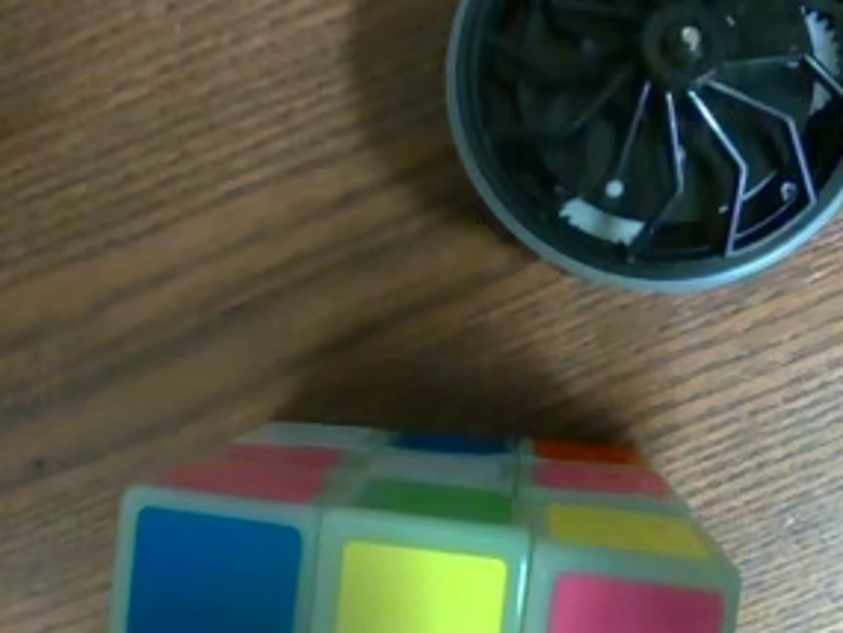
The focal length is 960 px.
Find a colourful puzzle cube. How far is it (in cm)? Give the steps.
Location: (421, 527)
Edges: (316, 569), (522, 589)
Apparent span = sqrt((522 - 316)**2 + (589 - 569)**2) = 207 px
Real span ~ 1.8 cm
Depth = focal length * real span / apparent span = 960 * 1.8 / 207 = 8.3 cm
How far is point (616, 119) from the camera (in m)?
0.113
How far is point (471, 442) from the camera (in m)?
0.136
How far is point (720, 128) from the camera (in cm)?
10.8
